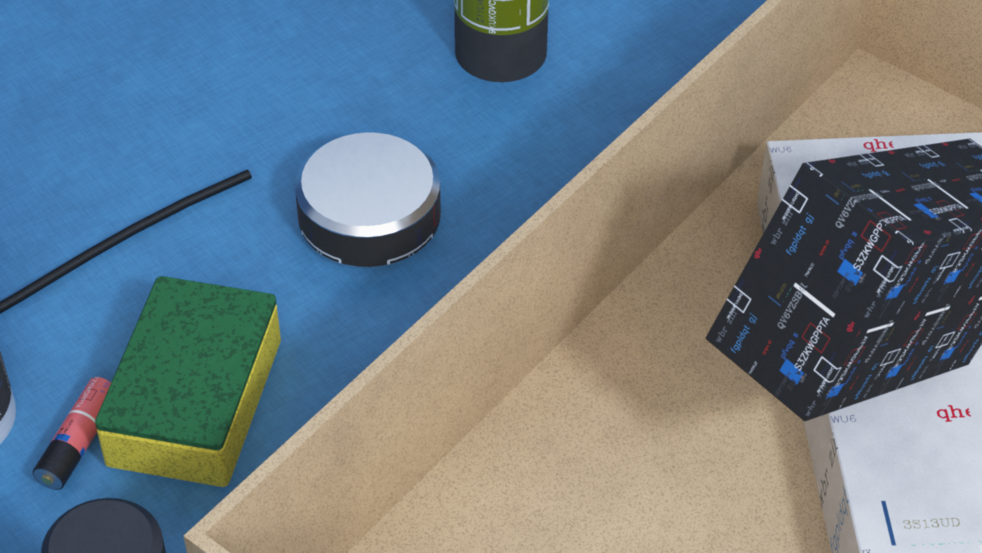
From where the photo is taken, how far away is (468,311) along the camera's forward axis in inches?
38.19

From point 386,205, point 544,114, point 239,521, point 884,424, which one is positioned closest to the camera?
point 239,521

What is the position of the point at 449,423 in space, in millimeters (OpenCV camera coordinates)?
(-22, 78, 1019)

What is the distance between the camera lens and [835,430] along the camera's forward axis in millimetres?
980

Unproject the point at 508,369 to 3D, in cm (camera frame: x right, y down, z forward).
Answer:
(1.0, 5.0, 104.8)

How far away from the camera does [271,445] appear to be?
104.3 cm

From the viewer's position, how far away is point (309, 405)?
3.481ft

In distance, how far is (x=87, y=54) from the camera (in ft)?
4.104

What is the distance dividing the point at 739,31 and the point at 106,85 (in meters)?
0.411

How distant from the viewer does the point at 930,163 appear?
0.933m

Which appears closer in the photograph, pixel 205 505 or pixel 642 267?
pixel 205 505

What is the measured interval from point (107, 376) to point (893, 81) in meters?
0.529

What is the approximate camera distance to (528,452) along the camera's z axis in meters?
1.037

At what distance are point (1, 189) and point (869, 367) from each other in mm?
554

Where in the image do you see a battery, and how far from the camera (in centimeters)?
(71, 437), 102.4 centimeters

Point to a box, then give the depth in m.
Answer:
(863, 278), 0.854 m

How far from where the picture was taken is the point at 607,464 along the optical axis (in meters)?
1.032

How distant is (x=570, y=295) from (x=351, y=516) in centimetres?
18.3

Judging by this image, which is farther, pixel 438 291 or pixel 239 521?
pixel 438 291
